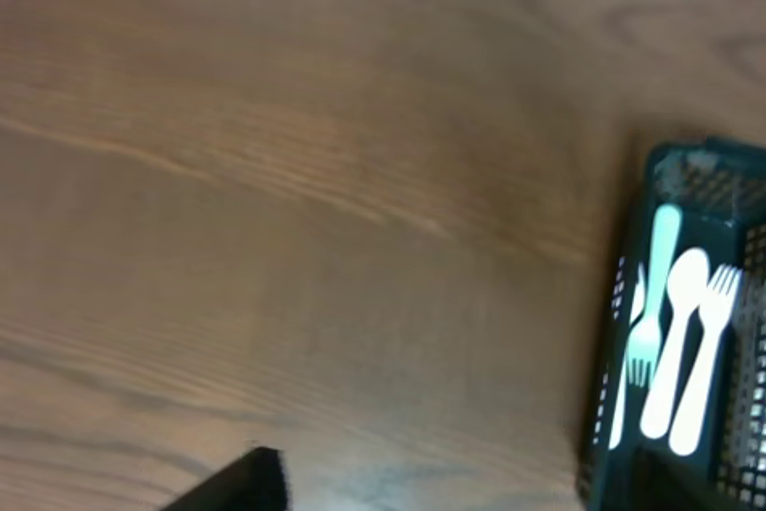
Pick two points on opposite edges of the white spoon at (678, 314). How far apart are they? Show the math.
Real size ≈ 16.3 cm
Edges: (646, 435), (696, 248)
Size in the image = √((696 − 646)² + (435 − 248)²) = 194 px
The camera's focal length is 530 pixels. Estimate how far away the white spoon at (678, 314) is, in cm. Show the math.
Depth = focal length × real size ÷ size in the image = 530 × 16.3 ÷ 194 = 44.5 cm
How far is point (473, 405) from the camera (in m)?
0.43
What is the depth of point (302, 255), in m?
0.45
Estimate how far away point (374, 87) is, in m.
0.48
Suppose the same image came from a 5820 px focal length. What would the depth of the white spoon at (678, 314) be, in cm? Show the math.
Depth = focal length × real size ÷ size in the image = 5820 × 16.3 ÷ 194 = 489.0 cm
